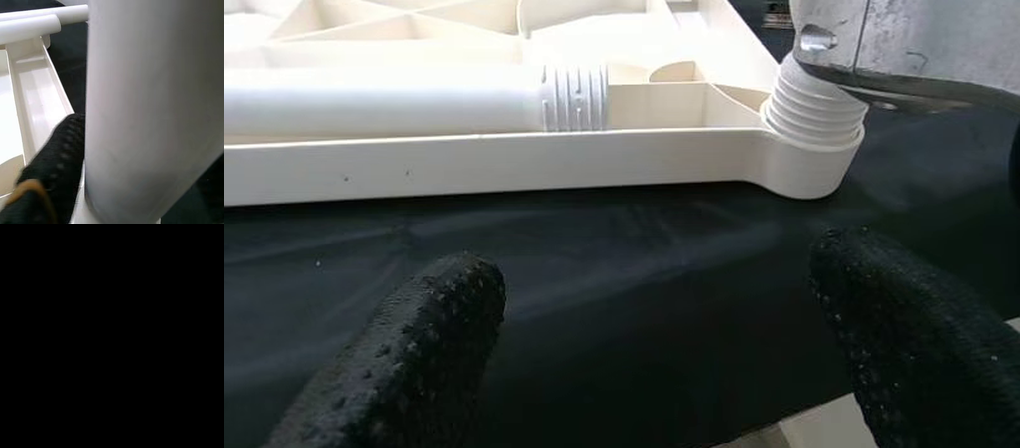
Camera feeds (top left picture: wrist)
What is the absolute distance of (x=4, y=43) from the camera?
0.24 metres

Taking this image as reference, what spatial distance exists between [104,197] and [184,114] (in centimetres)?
3.7

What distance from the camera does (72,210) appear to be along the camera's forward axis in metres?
0.06

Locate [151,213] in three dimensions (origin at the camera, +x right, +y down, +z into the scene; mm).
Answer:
(13, 34, 62)

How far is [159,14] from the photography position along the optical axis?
35 mm

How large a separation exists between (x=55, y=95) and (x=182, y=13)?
21.3 cm

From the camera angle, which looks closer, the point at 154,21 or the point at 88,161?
the point at 154,21

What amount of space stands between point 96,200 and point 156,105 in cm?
4.1

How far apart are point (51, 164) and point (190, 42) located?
5.0 centimetres

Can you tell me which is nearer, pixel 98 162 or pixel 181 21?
pixel 181 21

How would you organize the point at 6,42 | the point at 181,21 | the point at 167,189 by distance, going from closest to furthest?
the point at 181,21 < the point at 167,189 < the point at 6,42

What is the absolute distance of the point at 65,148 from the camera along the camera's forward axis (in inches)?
2.46

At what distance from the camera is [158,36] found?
3.7 cm

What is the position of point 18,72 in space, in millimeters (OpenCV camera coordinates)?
(-123, -53, 252)

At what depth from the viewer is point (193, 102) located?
0.135 ft

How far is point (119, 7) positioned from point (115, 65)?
0.039 feet

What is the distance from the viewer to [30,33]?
0.24 m

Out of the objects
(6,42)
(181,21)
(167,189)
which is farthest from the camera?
(6,42)

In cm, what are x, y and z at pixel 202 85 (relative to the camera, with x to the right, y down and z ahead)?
(1.9, -0.6, 3.9)

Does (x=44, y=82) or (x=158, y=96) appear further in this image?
(x=44, y=82)

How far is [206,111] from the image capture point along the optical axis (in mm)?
43

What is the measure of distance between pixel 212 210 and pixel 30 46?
0.931 feet

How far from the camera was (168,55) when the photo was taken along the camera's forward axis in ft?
0.12
